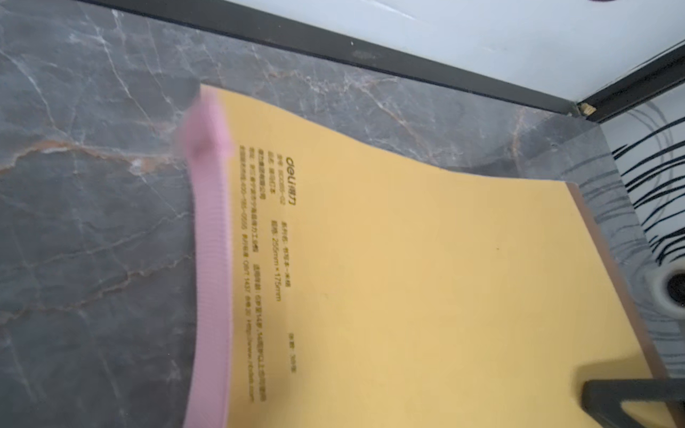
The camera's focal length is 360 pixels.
Prompt: If you measured straight from the surface at (560, 176) to the surface at (558, 75) with a ruler, what would you get (centimetres)? No need to be exact.
Response: 13

Prompt: What distance separates the barcoded cover near (411, 295) from the surface at (416, 30) (centimetres)? No need to be exact.
Response: 19

Prompt: Which one is less deep in the scene, the pink bag strap near (211, 267) or the surface at (89, 324)?
Response: surface at (89, 324)

Prompt: Now find how far the surface at (93, 250) is from the pink bag strap near (211, 267). Give it in centimetres. No need to be exact.
Response: 4

Prompt: Looking at this photo, what's the depth of the surface at (416, 30) (centimetres)? No need to be exact.
Response: 28

Prompt: How much distance separates the camera from the barcoded cover near (411, 295) (centimetres)? No need to be exact.
Response: 17

